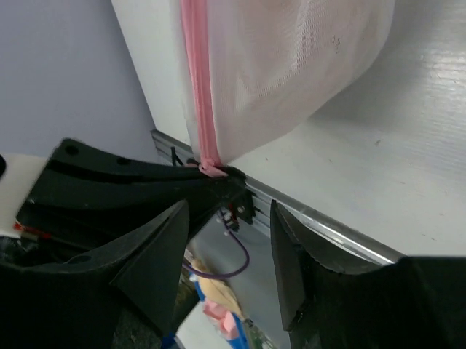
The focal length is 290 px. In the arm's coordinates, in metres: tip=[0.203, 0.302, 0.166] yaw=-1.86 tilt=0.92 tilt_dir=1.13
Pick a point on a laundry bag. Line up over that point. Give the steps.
Laundry bag: pixel (269, 59)
Spot straight below the gripper: (392, 112)
Offset right in the image ≈ -0.022 m
Offset up in the image ≈ 0.059 m
Image right, in the arm's axes = (cos(yaw), sin(yaw)) = (cos(-1.86), sin(-1.86)) = (-0.285, -0.958)
Image up, in the arm's axes = (-sin(yaw), cos(yaw)) = (0.958, -0.285)
Move = offset right × image right + offset up × image up = -0.022 × (-0.285, -0.958) + 0.059 × (0.958, -0.285) = (0.063, 0.004) m
Goal = tip + move = (0.203, 0.302) + (0.063, 0.004) = (0.266, 0.306) m
Distance to move = √(0.063² + 0.004²) = 0.063 m
Lined up to begin with (within 0.02 m)? 0.063 ≥ 0.02, so no
